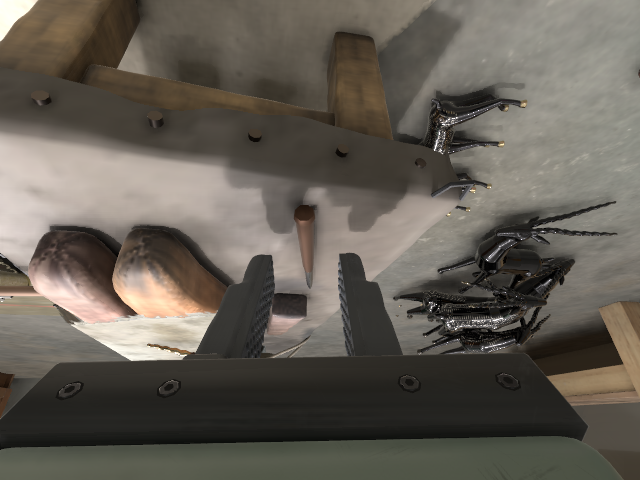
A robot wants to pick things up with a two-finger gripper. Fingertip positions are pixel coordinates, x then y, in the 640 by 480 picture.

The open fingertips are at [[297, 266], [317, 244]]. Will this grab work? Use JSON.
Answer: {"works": false, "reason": "slips"}

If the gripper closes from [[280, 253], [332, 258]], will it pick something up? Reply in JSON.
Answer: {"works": true}

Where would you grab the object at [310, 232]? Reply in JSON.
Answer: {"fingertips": [[283, 254], [331, 253]]}

